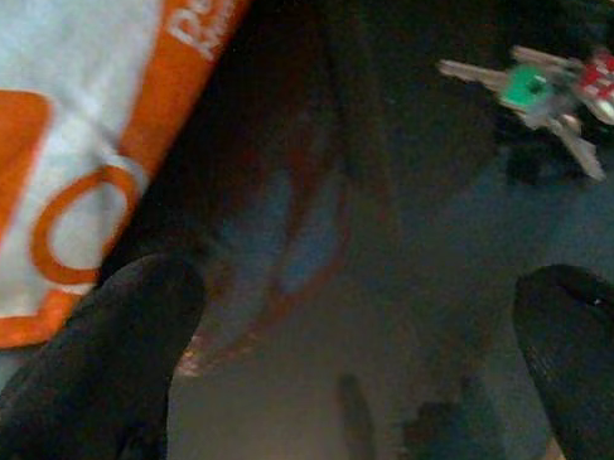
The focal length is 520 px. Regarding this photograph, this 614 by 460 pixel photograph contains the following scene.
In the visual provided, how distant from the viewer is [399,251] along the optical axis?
23.4cm

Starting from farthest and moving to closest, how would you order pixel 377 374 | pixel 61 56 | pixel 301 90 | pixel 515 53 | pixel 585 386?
pixel 301 90 > pixel 515 53 > pixel 377 374 > pixel 61 56 > pixel 585 386

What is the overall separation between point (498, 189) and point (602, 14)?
101 millimetres

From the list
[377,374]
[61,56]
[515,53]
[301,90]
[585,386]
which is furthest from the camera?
[301,90]

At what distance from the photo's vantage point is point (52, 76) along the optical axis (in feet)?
0.583

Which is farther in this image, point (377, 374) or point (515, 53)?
point (515, 53)

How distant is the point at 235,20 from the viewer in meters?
0.259

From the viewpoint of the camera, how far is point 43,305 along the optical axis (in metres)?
0.224

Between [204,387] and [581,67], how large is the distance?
22.4 cm

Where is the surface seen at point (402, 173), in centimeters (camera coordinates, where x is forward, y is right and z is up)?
(24.4, 4.6, 2.7)

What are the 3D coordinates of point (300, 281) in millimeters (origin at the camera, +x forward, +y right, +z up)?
(241, -3, -25)

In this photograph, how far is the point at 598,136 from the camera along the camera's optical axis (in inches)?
8.92

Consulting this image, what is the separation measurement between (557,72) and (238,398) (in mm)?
205

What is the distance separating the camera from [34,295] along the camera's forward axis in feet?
0.711

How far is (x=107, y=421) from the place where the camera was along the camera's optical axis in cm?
6.5

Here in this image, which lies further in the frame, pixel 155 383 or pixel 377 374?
pixel 377 374

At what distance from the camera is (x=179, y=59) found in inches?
8.82

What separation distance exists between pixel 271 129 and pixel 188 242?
0.239 feet

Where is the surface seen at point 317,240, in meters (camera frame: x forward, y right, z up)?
(0.244, 0.005, -0.005)

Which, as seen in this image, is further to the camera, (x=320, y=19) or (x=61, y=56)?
(x=320, y=19)

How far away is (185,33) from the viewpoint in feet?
0.728

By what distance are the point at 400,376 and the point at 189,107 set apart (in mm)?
162
